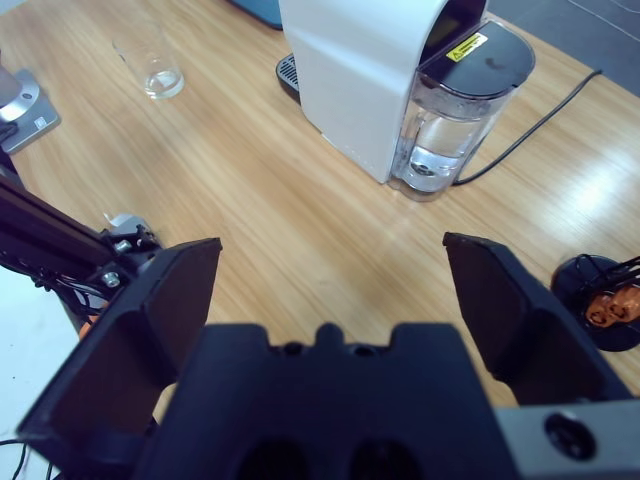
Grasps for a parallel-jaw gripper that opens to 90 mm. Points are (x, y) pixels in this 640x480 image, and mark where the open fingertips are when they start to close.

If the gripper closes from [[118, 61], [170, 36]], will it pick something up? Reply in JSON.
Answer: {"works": true}

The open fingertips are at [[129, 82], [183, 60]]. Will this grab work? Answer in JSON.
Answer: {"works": false, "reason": "slips"}

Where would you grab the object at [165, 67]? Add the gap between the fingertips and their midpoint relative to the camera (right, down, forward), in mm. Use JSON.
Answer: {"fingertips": [[120, 67], [174, 42]], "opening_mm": 90, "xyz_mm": [-281, -311, 455]}

